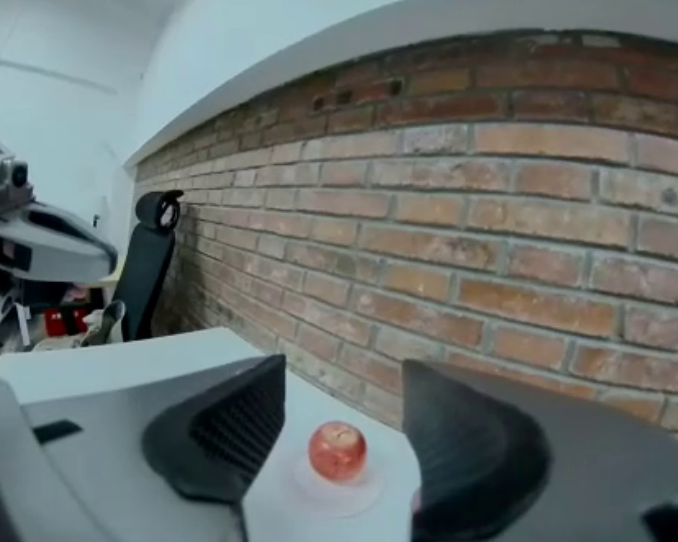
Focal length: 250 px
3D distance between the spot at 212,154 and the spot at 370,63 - 67.3 centimeters.
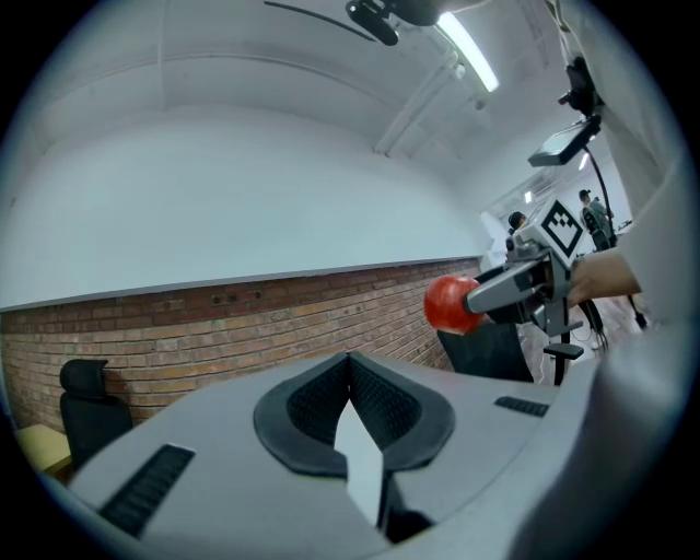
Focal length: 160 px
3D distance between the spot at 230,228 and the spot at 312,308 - 55.7 centimeters.
